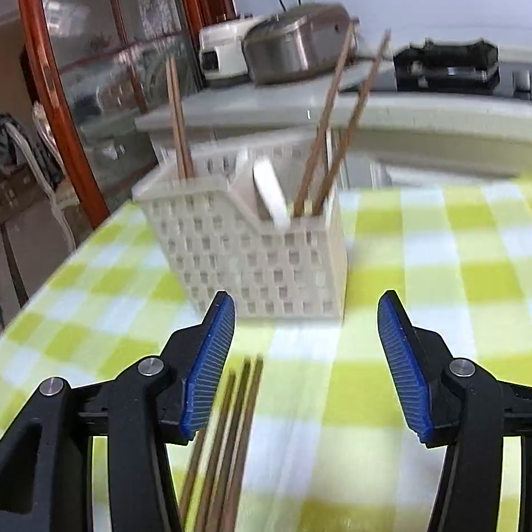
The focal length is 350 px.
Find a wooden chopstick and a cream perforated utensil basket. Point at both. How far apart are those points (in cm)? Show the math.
Wooden chopstick: pixel (313, 159), depth ≈ 27.4 cm
Cream perforated utensil basket: pixel (210, 228), depth ≈ 25.2 cm
Gap in the image plane ≈ 9.4 cm
Depth gap = 27.4 - 25.2 = 2.2 cm
Straight-line distance = sqrt(gap in the image plane^2 + depth gap^2) = sqrt(9.4^2 + 2.2^2) = 9.7 cm
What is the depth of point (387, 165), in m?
0.612
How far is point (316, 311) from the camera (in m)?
0.285
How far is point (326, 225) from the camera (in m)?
0.236
